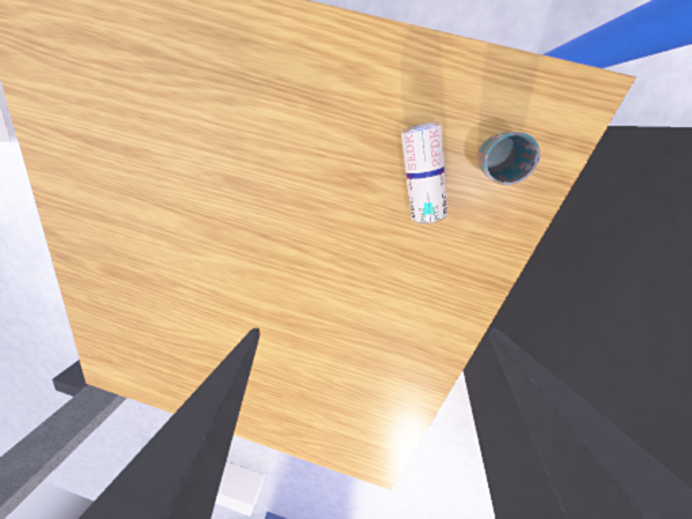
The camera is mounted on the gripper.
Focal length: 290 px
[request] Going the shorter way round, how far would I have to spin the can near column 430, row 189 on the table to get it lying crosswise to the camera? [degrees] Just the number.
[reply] 78
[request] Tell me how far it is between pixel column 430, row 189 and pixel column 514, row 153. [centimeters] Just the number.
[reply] 12.8
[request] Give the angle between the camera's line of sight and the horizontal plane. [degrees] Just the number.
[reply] 62
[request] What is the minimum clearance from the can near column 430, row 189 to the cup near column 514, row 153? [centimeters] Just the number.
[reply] 4.4
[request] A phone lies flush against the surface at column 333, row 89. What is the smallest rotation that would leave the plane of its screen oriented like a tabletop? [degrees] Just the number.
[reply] 0
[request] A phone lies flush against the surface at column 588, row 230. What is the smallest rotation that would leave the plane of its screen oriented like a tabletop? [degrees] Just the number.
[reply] 90
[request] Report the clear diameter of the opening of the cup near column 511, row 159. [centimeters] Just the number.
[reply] 5.5
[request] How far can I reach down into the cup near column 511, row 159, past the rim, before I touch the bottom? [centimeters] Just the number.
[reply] 6.1
